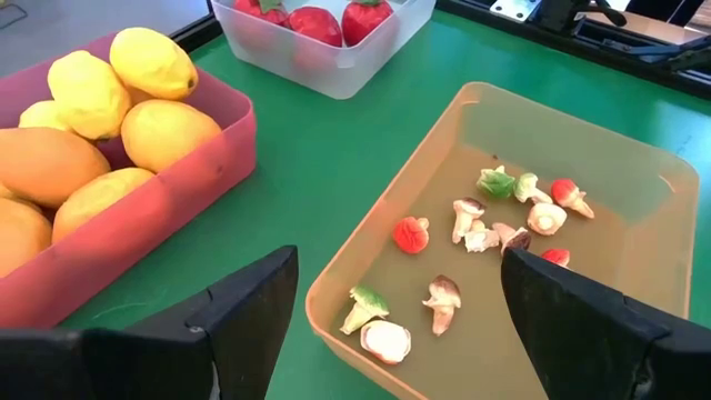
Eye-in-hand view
Determine the axial distance between the fingertips and the pink tray at (x=74, y=268).
[a] 5 centimeters [b] 10 centimeters [c] 3 centimeters [d] 1 centimeter
Answer:
b
Determine the axial distance between the fingertips and the tan tray at (x=494, y=129).
[a] 40 centimeters [b] 24 centimeters [c] 67 centimeters [d] 112 centimeters
Answer:
b
Determine the axial distance between the fingertips and the red-capped mushroom at (x=411, y=237).
[a] 2 centimeters [b] 15 centimeters [c] 8 centimeters [d] 4 centimeters
Answer:
b
How far is the red-capped mushroom at (x=411, y=237) laterally from where the fingertips are?
[a] 3 centimeters right [b] 3 centimeters left
Answer:
a
Looking at the image, how far left or right of the fingertips is the tan tray at (x=494, y=129)?
[a] 11 centimeters left [b] 11 centimeters right
Answer:
b
How far left or right of the fingertips is the pink tray at (x=74, y=268)?
[a] 19 centimeters left [b] 19 centimeters right
Answer:
a
Please tell me if, in the camera image, the end effector must shift up or down to be aimed at the pink tray at (x=74, y=268).
[a] up [b] down
Answer:
b
